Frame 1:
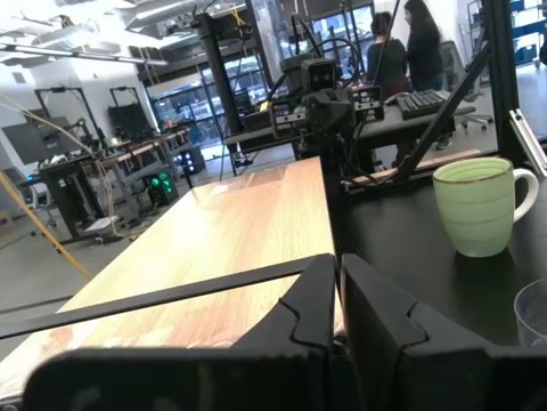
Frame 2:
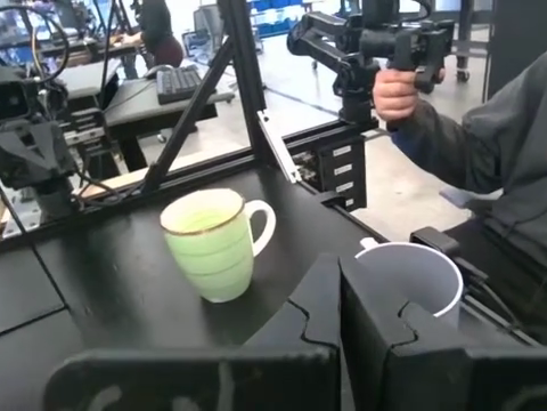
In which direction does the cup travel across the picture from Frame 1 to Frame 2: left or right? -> left
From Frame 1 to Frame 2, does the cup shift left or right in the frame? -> left
